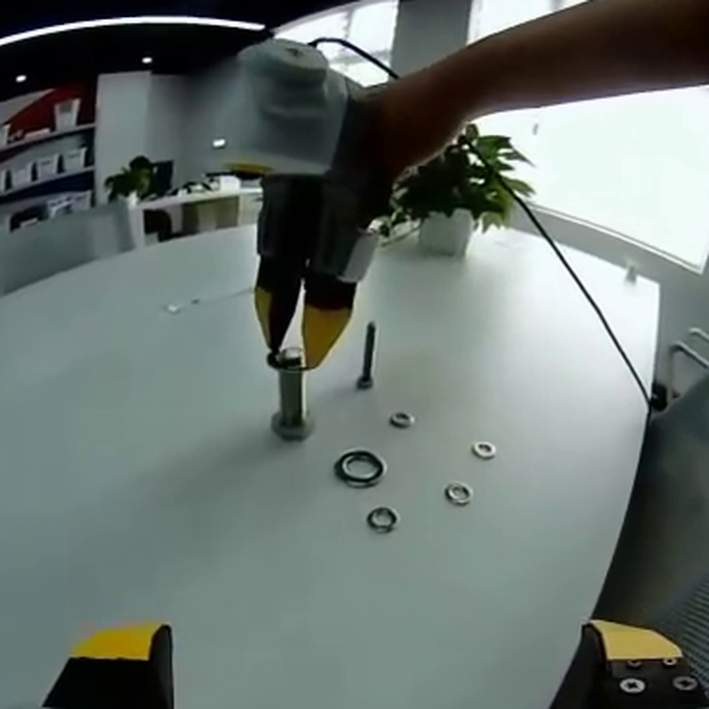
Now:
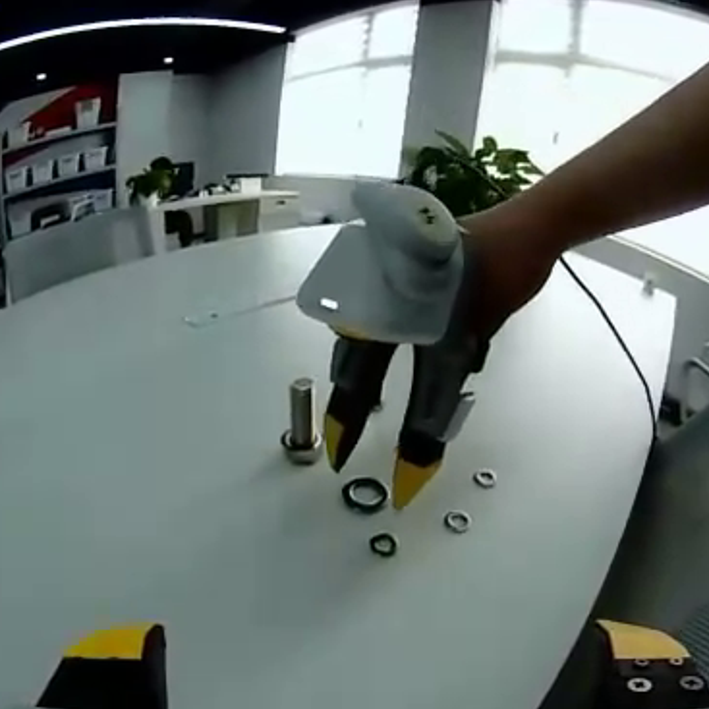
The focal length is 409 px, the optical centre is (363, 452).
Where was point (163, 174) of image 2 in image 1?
[141, 174]
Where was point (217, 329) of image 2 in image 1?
[199, 314]
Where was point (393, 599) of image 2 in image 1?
[396, 576]
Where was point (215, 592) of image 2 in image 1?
[202, 575]
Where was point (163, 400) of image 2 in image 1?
[144, 384]
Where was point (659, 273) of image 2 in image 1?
[642, 261]
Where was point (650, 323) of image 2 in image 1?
[634, 308]
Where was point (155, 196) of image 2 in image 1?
[134, 195]
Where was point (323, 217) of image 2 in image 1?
hidden
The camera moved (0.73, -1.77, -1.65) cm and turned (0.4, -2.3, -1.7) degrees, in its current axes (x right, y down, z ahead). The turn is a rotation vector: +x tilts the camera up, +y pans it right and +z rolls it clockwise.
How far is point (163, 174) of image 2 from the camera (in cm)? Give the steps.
Same point in image 1: (141, 174)
Lens distortion: too large to triangulate
Depth by eye ≈ 245.7 cm
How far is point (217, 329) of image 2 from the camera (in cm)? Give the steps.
Same point in image 1: (199, 314)
Lens distortion: too large to triangulate
Depth by eye ≈ 52.4 cm
